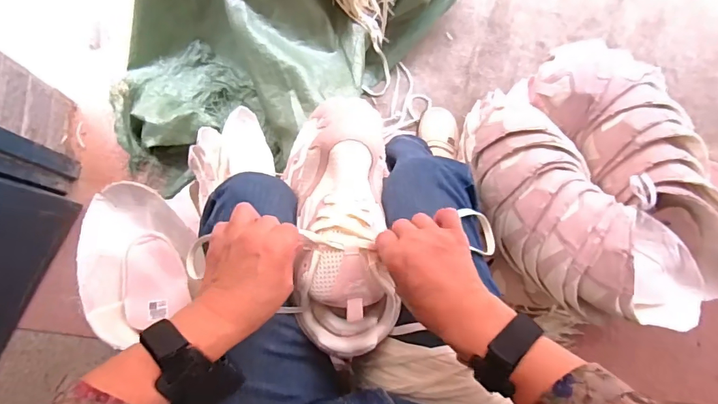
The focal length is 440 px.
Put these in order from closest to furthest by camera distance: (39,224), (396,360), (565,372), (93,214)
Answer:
(565,372)
(396,360)
(93,214)
(39,224)

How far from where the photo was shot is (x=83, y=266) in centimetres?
52.2

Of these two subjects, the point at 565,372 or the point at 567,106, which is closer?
the point at 565,372

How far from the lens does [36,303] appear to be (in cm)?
85.8

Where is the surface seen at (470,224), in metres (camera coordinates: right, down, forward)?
(0.122, 0.026, 0.487)

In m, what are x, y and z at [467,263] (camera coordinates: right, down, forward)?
(0.089, 0.052, 0.365)

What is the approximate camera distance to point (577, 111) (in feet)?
2.384

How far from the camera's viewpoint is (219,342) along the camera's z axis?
310 millimetres

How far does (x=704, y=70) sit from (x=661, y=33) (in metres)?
0.125

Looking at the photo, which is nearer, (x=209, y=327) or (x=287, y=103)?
(x=209, y=327)

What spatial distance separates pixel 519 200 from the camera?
69.4cm

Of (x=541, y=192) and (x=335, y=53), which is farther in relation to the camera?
(x=335, y=53)

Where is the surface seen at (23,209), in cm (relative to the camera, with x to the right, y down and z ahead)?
(-58.6, 1.3, 74.1)

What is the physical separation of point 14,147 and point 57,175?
110mm

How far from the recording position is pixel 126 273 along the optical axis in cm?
54.9

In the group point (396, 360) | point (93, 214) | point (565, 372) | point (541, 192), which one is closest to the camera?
point (565, 372)

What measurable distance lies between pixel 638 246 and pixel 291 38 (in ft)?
2.297

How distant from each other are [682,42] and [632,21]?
0.118 m

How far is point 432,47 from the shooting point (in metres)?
1.038

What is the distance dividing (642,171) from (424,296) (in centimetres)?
51.8

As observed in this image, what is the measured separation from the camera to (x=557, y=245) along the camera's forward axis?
65.1cm

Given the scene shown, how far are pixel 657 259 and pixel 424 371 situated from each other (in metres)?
0.525

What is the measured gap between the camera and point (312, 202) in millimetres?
453
